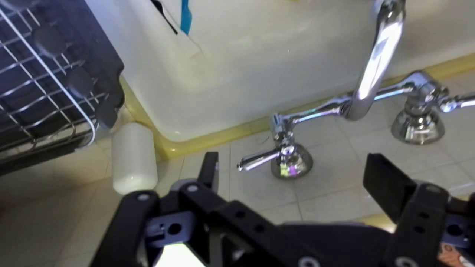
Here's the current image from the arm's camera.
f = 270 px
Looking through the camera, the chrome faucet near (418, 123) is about 0.402 m away.
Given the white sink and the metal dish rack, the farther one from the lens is the white sink.
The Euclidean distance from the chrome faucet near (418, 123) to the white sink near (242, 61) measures 0.305 m.
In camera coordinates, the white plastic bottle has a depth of 0.480 m.
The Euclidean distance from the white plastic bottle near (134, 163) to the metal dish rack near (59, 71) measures 0.182 m.
